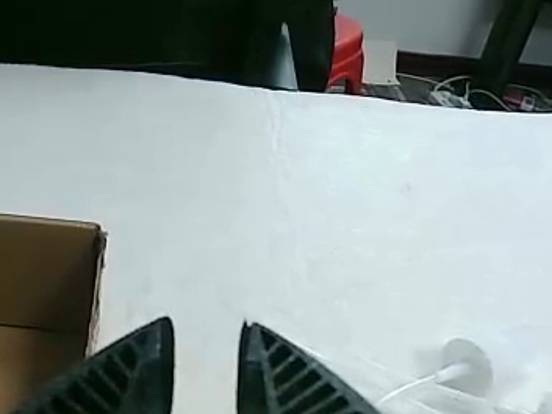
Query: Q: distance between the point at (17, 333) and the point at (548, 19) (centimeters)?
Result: ~178.7cm.
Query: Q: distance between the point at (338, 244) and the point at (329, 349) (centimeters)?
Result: ~7.6cm.
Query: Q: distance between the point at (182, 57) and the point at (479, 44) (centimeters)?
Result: ~145.4cm.
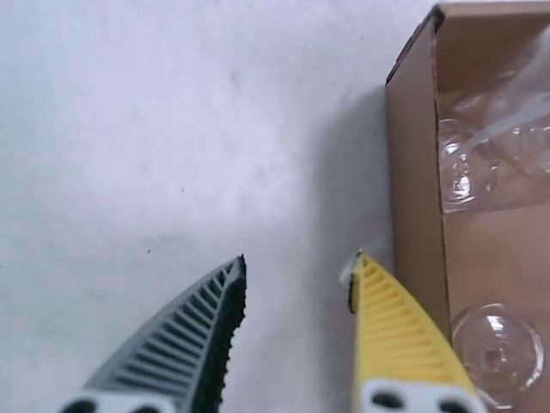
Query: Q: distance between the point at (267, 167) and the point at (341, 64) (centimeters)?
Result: ~5.6cm.
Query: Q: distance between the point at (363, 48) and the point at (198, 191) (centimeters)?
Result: ~9.6cm.
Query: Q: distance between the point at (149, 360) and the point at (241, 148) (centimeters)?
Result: ~10.1cm.
